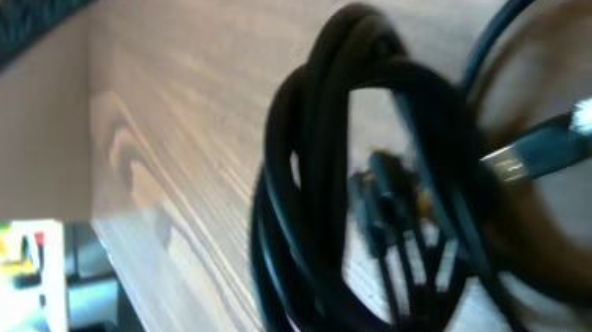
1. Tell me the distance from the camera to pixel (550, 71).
152 millimeters.
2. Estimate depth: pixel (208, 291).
414 millimeters.
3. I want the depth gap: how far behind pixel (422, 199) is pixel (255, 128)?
134 millimeters.
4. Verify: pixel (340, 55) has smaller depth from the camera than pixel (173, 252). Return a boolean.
True
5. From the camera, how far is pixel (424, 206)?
186 millimeters.
